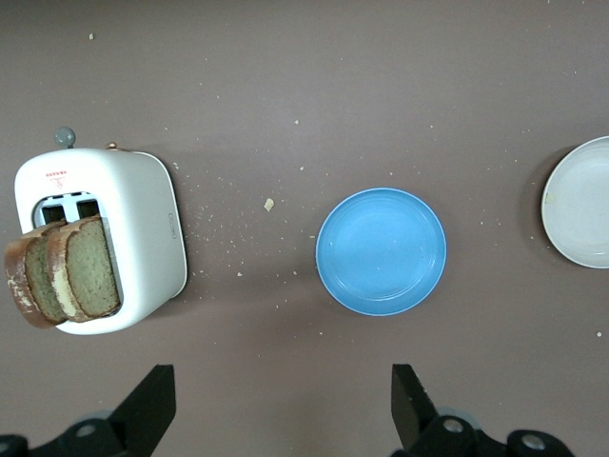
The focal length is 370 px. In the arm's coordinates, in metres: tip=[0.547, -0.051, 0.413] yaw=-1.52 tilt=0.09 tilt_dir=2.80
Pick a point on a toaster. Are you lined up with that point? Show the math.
Toaster: at (70, 185)
Spot straight below the gripper: (310, 226)
Offset right in the image ≈ -0.265 m
Offset up in the image ≈ 0.077 m
Image right, in the arm's axes = (cos(yaw), sin(yaw)) = (cos(-1.52), sin(-1.52)) = (0.051, -0.999)
Image up, in the arm's axes = (-sin(yaw), cos(yaw)) = (0.999, 0.051)
Move = offset right * image right + offset up * image up = -0.265 * (0.051, -0.999) + 0.077 * (0.999, 0.051) = (0.063, 0.269) m
Goal = tip + move = (0.547, -0.051) + (0.063, 0.269) = (0.610, 0.218) m
Length of the move = sqrt(0.063^2 + 0.269^2) = 0.276 m
Lined up (within 0.02 m)? 0.276 >= 0.02, so no
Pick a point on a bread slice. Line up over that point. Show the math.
Bread slice: at (29, 280)
Spot straight below the gripper: (310, 226)
Offset right in the image ≈ -0.272 m
Offset up in the image ≈ -0.014 m
Image right, in the arm's axes = (cos(yaw), sin(yaw)) = (cos(-1.52), sin(-1.52)) = (0.051, -0.999)
Image up, in the arm's axes = (-sin(yaw), cos(yaw)) = (0.999, 0.051)
Move = offset right * image right + offset up * image up = -0.272 * (0.051, -0.999) + (-0.014) * (0.999, 0.051) = (-0.028, 0.271) m
Goal = tip + move = (0.547, -0.051) + (-0.028, 0.271) = (0.519, 0.220) m
Length of the move = sqrt((-0.028)^2 + 0.271^2) = 0.272 m
Lined up before moving (within 0.02 m)? 0.272 >= 0.02, so no
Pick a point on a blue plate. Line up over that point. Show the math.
Blue plate: at (382, 240)
Spot straight below the gripper: (310, 226)
Offset right in the image ≈ 0.112 m
Offset up in the image ≈ -0.023 m
Image right, in the arm's axes = (cos(yaw), sin(yaw)) = (cos(-1.52), sin(-1.52)) = (0.051, -0.999)
Image up, in the arm's axes = (-sin(yaw), cos(yaw)) = (0.999, 0.051)
Move = offset right * image right + offset up * image up = 0.112 * (0.051, -0.999) + (-0.023) * (0.999, 0.051) = (-0.017, -0.113) m
Goal = tip + move = (0.547, -0.051) + (-0.017, -0.113) = (0.530, -0.164) m
Length of the move = sqrt((-0.017)^2 + (-0.113)^2) = 0.114 m
Lined up before moving (within 0.02 m)? 0.114 >= 0.02, so no
